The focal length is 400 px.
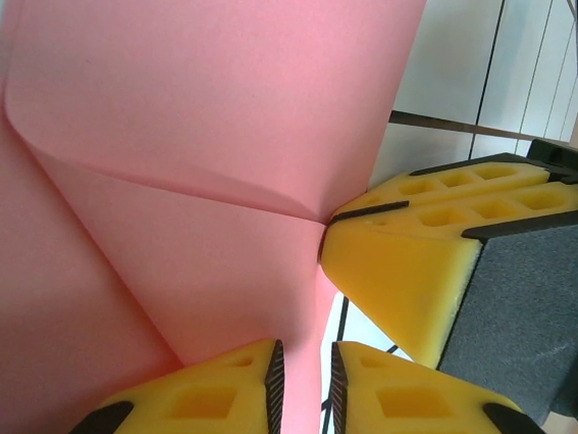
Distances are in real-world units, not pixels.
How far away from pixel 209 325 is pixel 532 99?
0.923ft

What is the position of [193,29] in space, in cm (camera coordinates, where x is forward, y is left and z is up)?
(6.7, 1.6, 3.1)

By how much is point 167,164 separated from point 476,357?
81 mm

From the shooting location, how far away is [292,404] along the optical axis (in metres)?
0.123

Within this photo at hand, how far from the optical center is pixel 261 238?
9.4 centimetres

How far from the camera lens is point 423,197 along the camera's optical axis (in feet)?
0.363

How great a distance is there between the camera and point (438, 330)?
91 millimetres

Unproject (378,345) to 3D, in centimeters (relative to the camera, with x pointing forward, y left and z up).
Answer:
(16.7, -3.7, -5.4)

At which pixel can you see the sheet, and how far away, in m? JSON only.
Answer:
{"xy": [202, 97], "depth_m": 0.072}

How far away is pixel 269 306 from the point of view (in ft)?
0.336

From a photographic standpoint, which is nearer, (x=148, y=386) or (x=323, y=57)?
(x=148, y=386)

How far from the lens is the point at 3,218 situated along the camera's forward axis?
0.177ft

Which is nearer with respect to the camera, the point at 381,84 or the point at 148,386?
the point at 148,386

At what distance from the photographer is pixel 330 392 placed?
14.0 centimetres

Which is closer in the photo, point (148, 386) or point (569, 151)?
point (148, 386)

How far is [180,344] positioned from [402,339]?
5.2cm

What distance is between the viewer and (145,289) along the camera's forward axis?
74 millimetres

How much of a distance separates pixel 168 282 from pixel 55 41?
4.3 centimetres
